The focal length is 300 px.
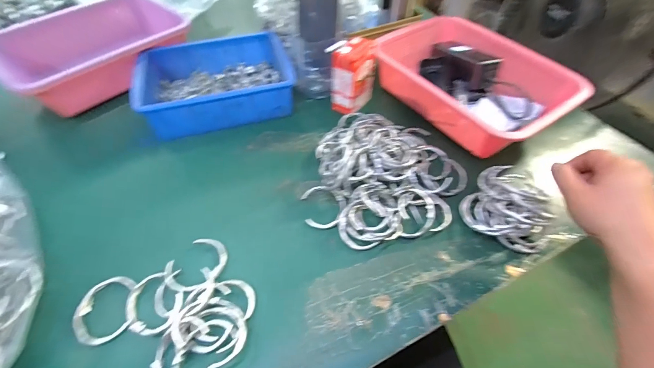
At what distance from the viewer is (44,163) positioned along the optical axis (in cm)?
45.9

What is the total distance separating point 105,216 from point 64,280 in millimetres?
92

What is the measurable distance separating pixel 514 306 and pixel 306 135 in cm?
88.8

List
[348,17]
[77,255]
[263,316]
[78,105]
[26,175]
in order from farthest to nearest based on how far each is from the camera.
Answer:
1. [348,17]
2. [78,105]
3. [26,175]
4. [77,255]
5. [263,316]

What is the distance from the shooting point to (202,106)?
45.1cm

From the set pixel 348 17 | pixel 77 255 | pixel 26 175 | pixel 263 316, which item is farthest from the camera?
pixel 348 17

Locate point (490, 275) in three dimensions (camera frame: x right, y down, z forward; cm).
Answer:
(19.5, 10.9, 35.5)

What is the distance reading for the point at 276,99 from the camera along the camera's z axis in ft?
1.600

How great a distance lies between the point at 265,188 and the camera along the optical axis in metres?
0.439

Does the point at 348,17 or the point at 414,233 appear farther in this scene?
the point at 348,17

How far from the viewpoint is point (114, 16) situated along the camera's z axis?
0.613 m

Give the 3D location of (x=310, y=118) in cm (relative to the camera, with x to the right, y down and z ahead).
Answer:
(-3.0, -11.6, 52.7)

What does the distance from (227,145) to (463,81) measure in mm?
410

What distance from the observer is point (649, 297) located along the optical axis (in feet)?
0.805

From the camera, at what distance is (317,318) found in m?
0.323

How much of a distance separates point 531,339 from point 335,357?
2.909 ft

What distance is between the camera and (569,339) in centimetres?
79.6

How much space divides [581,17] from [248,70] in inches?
25.45

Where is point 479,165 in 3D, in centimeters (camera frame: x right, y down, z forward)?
(24.2, -2.9, 47.0)

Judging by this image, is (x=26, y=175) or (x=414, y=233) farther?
(x=26, y=175)

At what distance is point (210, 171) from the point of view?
1.520ft

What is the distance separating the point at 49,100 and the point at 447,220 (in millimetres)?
623

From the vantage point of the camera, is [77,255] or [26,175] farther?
[26,175]
